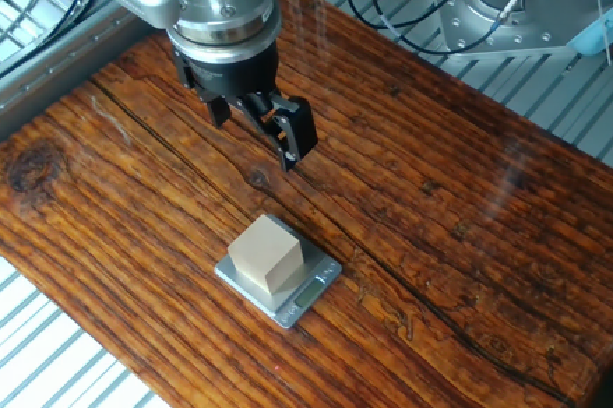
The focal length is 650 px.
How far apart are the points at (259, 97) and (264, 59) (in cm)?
3.8
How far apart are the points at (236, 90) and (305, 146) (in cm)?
8.5
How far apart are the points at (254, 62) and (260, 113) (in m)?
0.067
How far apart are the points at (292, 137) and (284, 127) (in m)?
0.011
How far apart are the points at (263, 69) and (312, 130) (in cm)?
7.5
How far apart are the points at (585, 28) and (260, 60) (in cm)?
52.9
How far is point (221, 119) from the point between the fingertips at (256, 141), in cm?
4.4
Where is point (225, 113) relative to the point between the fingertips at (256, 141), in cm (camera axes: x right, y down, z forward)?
-3.3, -2.9, 0.9
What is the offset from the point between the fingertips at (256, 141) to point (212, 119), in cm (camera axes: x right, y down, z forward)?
-4.3, -2.2, -0.1
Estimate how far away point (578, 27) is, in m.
0.874
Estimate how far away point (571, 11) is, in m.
0.864
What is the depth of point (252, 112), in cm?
56.3
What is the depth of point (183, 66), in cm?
59.3
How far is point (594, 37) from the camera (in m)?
0.864
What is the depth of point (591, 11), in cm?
85.1
